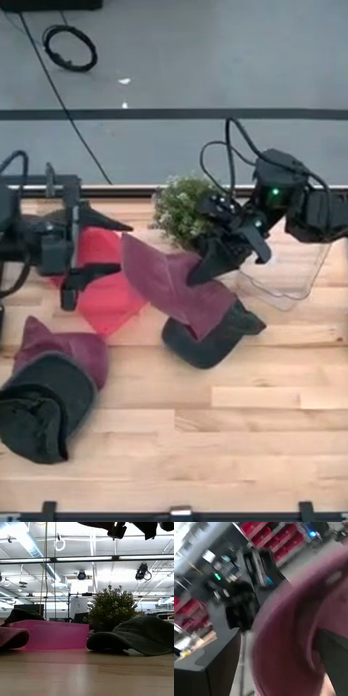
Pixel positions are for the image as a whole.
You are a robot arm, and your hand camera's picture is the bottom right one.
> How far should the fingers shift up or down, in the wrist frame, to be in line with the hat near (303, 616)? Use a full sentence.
The TCP, moving up or down in the tool frame to center on the hat near (303, 616), needs to go 0.009 m up.
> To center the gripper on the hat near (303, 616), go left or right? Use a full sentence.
In the photo, the hat near (303, 616) is found to the right of the gripper.
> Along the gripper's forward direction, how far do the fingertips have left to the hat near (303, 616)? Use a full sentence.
In the pointing direction, the distance still to close between the jaws and the hat near (303, 616) is 0.013 m.
